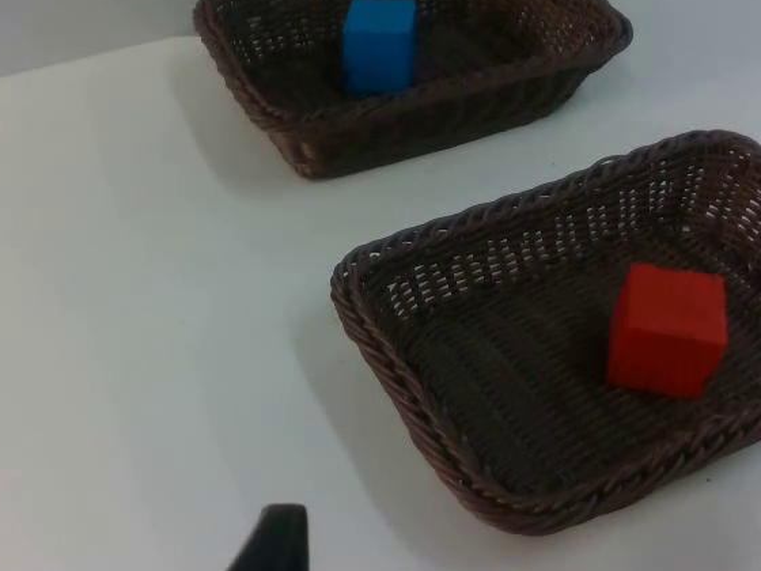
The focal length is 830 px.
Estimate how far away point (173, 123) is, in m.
0.655
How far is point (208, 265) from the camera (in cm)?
55.3
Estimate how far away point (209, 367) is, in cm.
49.7
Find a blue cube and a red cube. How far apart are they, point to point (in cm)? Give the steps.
Blue cube: pixel (378, 44), depth ≈ 60.7 cm
Red cube: pixel (667, 331), depth ≈ 42.8 cm
Gap across the image ≈ 24.9 cm
Depth gap = 60.7 − 42.8 = 17.9 cm
Total distance = √(gap across the image² + depth gap²) = √(24.9² + 17.9²) = 30.7 cm
